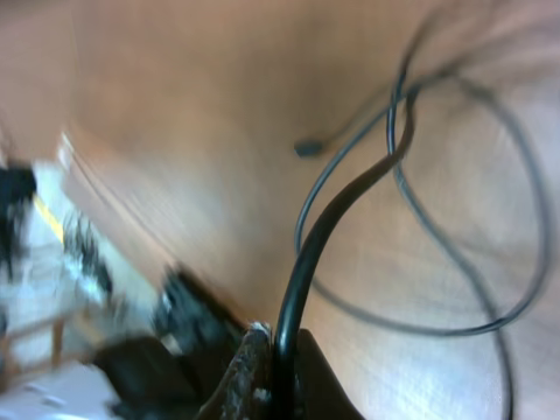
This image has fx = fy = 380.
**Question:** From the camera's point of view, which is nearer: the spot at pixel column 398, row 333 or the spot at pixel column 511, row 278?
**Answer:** spot at pixel column 511, row 278

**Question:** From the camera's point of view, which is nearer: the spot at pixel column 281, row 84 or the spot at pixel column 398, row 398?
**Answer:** spot at pixel column 398, row 398

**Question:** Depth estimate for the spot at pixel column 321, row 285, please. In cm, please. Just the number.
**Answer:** 36.0

